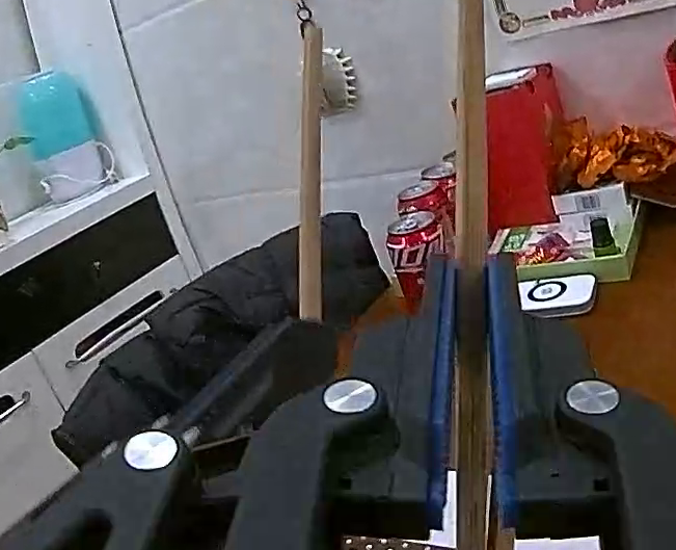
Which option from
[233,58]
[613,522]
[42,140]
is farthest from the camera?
[42,140]

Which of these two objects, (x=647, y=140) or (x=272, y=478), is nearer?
(x=272, y=478)

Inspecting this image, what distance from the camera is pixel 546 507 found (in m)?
0.069

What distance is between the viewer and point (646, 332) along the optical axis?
536mm

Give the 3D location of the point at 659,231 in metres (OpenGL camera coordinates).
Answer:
(0.377, 0.040, -0.691)

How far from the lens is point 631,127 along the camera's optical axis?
0.808 metres

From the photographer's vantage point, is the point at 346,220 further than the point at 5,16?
No

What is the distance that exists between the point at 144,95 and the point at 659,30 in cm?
104.6

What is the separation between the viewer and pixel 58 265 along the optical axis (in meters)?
1.198

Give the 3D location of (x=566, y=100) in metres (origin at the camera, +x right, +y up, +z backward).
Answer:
(0.323, 0.243, -0.842)

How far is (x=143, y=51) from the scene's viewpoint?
4.152 feet

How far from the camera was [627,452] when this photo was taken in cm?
6.8

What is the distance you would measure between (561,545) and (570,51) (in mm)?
680

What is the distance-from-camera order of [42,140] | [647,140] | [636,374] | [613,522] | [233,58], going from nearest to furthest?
[613,522]
[636,374]
[647,140]
[233,58]
[42,140]

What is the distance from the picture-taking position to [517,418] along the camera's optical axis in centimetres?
7.9

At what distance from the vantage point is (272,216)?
126.6 centimetres

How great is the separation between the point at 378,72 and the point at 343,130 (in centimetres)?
13.1

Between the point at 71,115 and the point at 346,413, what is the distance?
1.446 m

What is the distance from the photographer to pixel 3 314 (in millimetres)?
1094

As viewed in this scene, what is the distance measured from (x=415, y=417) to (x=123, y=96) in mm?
1391

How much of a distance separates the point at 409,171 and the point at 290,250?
0.311 meters

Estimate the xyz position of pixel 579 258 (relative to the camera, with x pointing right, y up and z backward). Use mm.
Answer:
(257, 12, -656)

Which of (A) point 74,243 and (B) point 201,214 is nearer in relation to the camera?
(A) point 74,243
